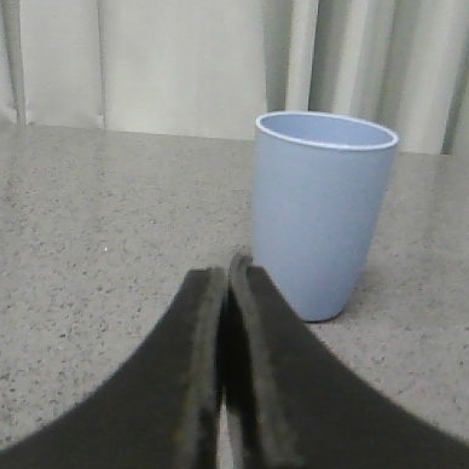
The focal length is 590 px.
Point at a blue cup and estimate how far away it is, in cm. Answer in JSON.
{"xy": [322, 172], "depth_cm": 29.2}
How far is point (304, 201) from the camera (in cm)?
30.0
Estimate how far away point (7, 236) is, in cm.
40.2
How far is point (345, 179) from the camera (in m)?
0.29
